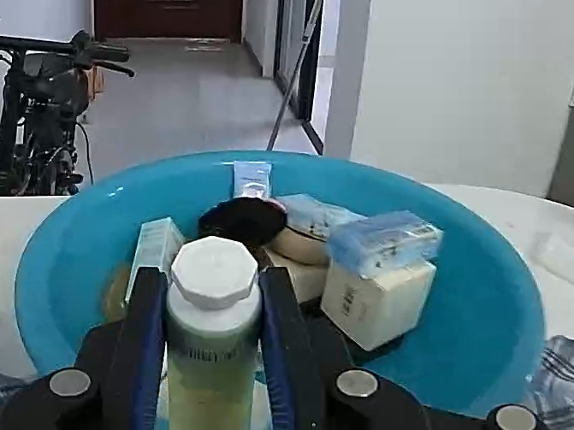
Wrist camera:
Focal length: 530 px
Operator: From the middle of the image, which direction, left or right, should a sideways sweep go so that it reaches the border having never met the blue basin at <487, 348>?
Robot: left
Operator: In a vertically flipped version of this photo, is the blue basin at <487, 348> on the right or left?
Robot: right
